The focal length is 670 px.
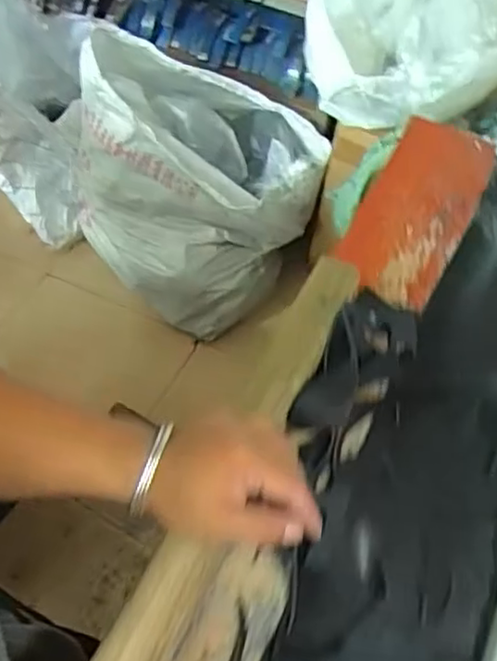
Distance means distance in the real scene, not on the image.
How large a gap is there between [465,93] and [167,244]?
0.758m

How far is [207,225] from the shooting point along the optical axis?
5.446 ft

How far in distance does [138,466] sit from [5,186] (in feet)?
5.206

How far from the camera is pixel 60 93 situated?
1.723m

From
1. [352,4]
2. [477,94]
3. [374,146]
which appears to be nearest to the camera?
[352,4]

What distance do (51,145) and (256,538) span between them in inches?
58.98

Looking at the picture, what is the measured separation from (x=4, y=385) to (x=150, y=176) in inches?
47.16

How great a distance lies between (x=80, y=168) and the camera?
65.53 inches

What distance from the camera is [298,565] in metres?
0.462

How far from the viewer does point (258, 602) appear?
1.539 feet

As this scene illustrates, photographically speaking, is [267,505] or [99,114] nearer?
[267,505]

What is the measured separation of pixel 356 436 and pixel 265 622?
0.156 m

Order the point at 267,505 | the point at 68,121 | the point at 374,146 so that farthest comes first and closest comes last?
1. the point at 68,121
2. the point at 374,146
3. the point at 267,505

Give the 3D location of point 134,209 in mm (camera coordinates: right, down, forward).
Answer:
(-271, -289, 1608)

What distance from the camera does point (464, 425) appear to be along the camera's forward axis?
56.6 cm

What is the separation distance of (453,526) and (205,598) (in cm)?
19.8

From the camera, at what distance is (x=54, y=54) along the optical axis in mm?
1643

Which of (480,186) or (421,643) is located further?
(480,186)

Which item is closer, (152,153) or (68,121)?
(152,153)

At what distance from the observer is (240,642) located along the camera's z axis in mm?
455

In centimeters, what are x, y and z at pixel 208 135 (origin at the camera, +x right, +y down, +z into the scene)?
(-9.6, -47.4, 163.4)

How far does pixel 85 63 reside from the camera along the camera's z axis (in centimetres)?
142.8

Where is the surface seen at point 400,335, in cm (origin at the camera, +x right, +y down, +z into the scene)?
(13.4, 0.4, 58.7)
